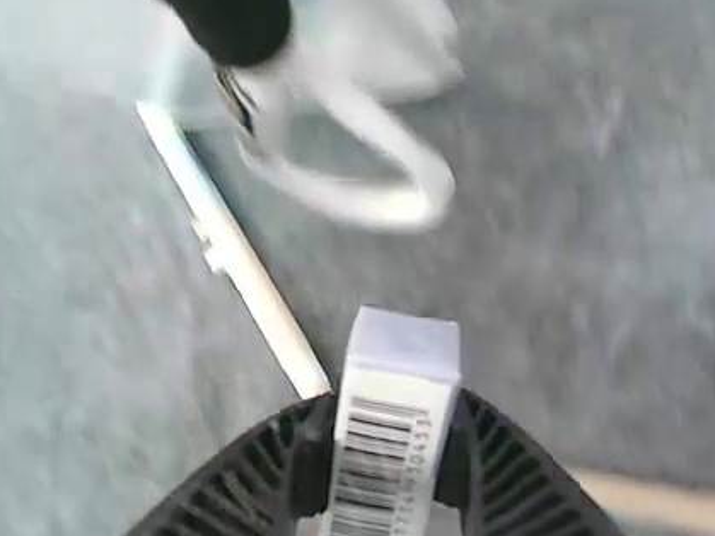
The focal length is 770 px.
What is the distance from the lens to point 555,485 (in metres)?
0.10

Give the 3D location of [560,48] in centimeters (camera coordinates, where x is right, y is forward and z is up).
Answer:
(7.5, 28.2, 8.1)

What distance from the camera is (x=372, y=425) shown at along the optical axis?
0.12m

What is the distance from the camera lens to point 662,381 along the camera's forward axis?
0.23 m

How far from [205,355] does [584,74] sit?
0.570ft

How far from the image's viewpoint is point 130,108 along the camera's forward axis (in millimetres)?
359

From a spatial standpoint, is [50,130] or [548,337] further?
[50,130]

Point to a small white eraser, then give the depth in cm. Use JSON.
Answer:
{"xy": [377, 502], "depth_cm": 12.4}

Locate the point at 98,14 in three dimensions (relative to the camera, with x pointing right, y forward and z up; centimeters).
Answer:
(-12.5, 39.4, 12.3)

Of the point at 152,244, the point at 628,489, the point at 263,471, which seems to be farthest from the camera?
the point at 152,244

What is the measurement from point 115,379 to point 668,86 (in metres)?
0.23

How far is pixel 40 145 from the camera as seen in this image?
369 mm

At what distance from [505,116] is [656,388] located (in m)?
0.11

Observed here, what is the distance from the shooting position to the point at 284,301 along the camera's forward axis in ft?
0.93

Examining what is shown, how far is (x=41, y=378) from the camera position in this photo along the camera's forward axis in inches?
12.51

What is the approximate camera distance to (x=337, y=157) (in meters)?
0.29

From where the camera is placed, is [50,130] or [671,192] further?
[50,130]
